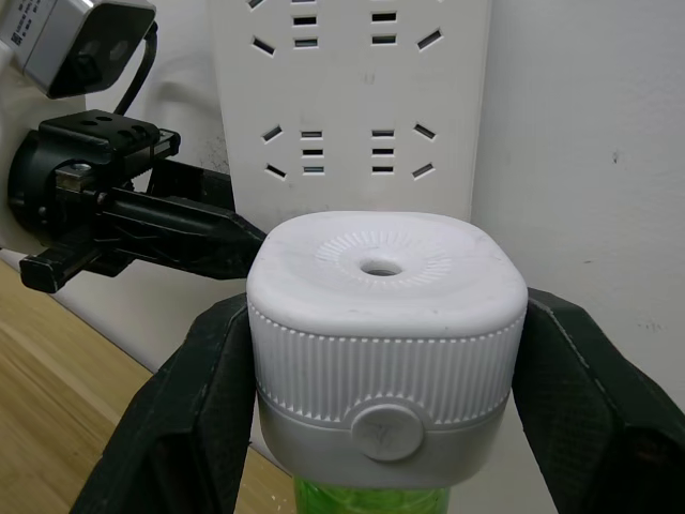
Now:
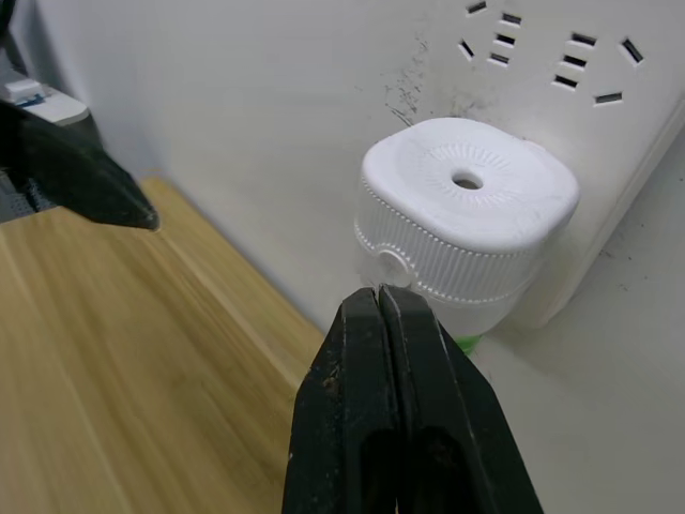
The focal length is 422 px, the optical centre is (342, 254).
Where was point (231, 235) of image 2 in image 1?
[74, 305]
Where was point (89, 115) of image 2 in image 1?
out of view
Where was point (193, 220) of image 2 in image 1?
[26, 294]
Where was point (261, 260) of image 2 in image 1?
[110, 328]
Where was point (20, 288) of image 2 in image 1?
out of view
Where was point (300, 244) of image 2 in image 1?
[147, 307]
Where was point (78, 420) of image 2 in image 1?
out of view
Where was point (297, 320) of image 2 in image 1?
hidden
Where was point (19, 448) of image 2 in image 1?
out of view
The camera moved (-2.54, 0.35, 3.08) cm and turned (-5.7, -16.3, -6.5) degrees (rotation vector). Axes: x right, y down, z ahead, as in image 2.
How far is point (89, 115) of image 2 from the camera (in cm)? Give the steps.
In image 1: out of view, so can't triangulate
Estimated depth ≈ 82.1 cm
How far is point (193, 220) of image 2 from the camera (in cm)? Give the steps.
In image 1: (26, 294)
Lens distortion: small
With the camera's turn undone = (26, 294) rotated by (5.7, 16.3, 6.5) degrees = (184, 224)
Shift in x = 184 - 193 = -9 px, too small to triangulate
Estimated depth ≈ 50.4 cm
